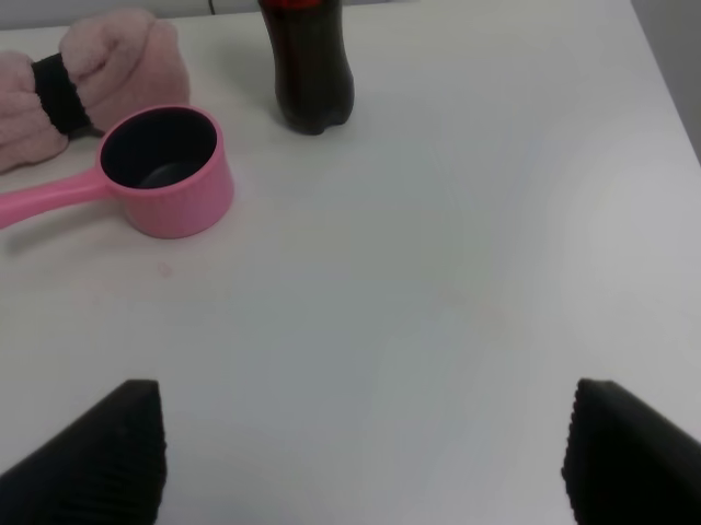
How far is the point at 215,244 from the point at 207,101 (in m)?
0.165

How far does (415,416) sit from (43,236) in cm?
30.6

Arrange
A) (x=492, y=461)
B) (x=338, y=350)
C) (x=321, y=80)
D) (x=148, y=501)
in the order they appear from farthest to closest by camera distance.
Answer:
(x=321, y=80) > (x=338, y=350) > (x=492, y=461) > (x=148, y=501)

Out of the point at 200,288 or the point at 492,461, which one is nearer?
the point at 492,461

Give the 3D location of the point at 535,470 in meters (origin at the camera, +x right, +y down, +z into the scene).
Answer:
(0.102, 0.116, 0.375)

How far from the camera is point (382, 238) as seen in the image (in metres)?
0.482

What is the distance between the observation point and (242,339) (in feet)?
1.428

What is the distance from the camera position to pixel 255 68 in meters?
0.613

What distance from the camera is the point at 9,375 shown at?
428 millimetres

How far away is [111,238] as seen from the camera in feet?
1.623

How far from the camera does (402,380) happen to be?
41.2 centimetres

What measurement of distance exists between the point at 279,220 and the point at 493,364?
0.190 metres

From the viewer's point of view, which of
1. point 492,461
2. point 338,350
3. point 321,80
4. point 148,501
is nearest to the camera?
point 148,501

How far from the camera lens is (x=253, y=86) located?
597 millimetres

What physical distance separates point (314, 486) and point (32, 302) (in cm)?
23.8

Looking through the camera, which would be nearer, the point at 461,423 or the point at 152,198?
the point at 461,423

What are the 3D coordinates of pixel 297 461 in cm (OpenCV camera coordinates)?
(-3.2, 11.3, 38.4)

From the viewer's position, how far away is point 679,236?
1.547 ft

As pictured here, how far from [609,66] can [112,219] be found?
1.439ft

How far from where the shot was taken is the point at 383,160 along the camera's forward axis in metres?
0.532

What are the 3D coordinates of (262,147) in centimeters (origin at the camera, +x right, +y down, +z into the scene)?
(-7.4, -9.6, 54.8)

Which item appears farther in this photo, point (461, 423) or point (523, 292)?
point (523, 292)

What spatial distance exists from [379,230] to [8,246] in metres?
0.273
